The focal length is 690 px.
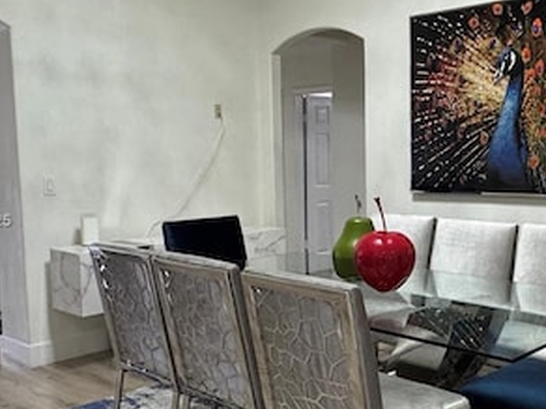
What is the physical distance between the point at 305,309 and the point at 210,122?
11.8ft

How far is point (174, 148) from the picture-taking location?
532 centimetres

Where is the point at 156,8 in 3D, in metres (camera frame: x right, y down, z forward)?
(-0.82, -1.42, 5.18)

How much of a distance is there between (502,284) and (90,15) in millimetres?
3308

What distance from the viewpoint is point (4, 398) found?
13.5 feet

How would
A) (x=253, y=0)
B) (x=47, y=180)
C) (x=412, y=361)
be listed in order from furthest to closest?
(x=253, y=0)
(x=47, y=180)
(x=412, y=361)

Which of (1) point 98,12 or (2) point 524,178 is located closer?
(2) point 524,178

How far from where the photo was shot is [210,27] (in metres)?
5.48

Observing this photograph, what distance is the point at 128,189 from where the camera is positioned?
5.09 m

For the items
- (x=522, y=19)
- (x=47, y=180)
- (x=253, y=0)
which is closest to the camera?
(x=522, y=19)

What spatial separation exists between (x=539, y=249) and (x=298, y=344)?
70.6 inches

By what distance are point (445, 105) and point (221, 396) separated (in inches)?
98.8

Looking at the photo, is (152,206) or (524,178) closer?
(524,178)

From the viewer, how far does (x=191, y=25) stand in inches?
211

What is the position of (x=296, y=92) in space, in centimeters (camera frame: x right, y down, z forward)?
(26, -115, 716)

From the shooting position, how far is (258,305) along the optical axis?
227 centimetres

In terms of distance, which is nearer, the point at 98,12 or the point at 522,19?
the point at 522,19

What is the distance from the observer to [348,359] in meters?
2.01

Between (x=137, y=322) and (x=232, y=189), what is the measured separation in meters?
2.68

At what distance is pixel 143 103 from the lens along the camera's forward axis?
5.15 m

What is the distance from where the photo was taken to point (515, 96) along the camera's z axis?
12.9 ft

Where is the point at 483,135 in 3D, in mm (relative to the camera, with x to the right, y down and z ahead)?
(1299, -429, 4128)

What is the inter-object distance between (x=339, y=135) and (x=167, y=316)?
14.1 feet
